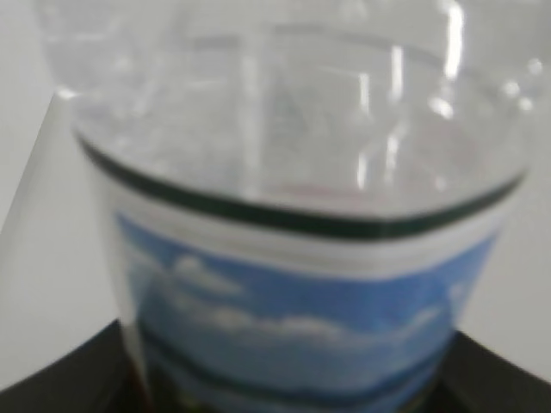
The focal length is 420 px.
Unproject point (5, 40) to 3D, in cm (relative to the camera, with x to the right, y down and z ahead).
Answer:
(-22.7, -12.6, 35.5)

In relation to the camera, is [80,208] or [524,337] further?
[80,208]

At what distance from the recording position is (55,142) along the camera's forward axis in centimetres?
43.3

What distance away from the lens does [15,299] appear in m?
0.36

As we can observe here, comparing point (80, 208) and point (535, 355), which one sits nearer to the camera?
point (535, 355)

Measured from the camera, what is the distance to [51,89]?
43.0 centimetres

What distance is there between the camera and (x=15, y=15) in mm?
366

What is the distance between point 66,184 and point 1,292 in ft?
0.36

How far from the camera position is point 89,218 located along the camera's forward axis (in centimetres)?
39.9

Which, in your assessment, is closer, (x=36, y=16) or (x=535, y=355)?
(x=535, y=355)

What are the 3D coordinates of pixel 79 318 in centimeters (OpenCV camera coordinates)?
(-16.6, 10.7, 35.7)

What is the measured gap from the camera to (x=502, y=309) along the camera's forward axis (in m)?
0.33

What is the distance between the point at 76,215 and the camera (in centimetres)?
39.9

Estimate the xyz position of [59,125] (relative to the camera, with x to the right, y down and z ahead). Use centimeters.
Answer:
(-22.6, -6.9, 44.2)

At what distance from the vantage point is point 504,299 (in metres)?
0.33

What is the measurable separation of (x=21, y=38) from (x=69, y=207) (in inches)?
6.14

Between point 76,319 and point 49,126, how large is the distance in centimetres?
19.9

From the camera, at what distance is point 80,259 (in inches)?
14.98

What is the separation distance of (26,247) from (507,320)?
0.41 metres

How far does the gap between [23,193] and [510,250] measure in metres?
0.44
